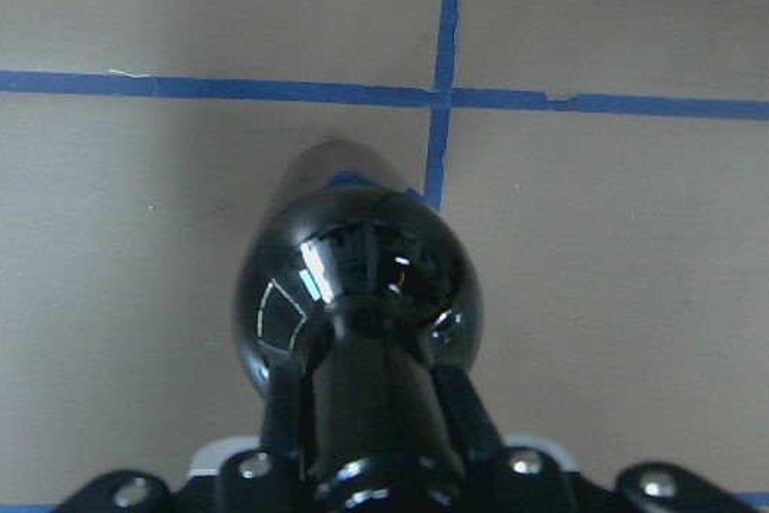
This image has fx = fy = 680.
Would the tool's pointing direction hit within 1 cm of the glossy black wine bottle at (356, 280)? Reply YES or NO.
NO

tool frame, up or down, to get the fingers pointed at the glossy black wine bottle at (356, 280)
up

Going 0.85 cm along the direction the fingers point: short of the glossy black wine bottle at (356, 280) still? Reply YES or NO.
YES

